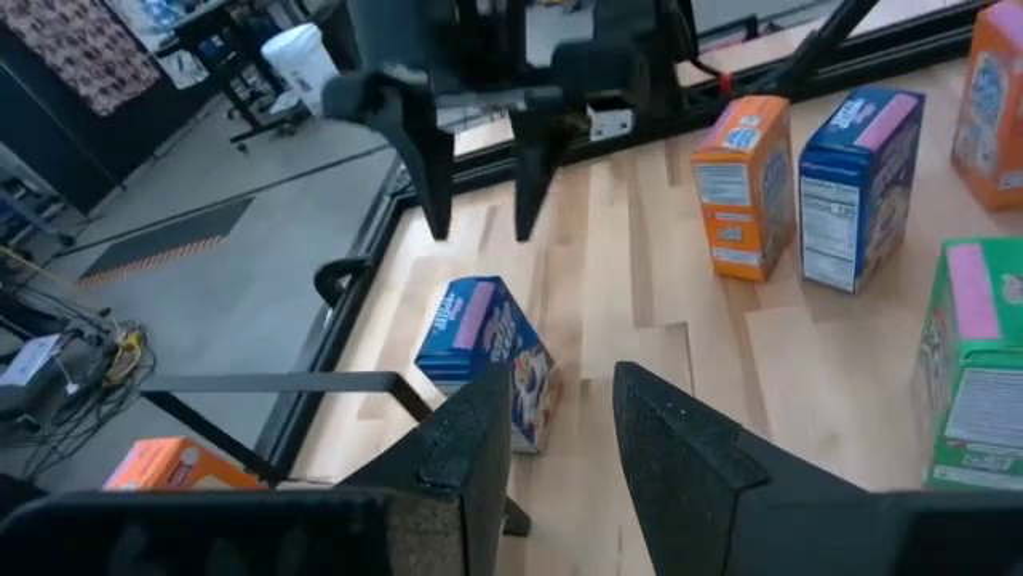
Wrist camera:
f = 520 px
[request] Relative to the small orange cardboard cereal box seen at (988, 127), is the green box seen at (967, 375) farther from or closer to the camera?
[reply] closer
[request] The green box seen at (967, 375) remains still. In the picture, must the small orange cardboard cereal box seen at (988, 127) travel down or up to get to it?
[reply] down
[request] in the photo, does the green box seen at (967, 375) have to go down or up to get to the blue cereal box seen at (857, 160)?
[reply] up
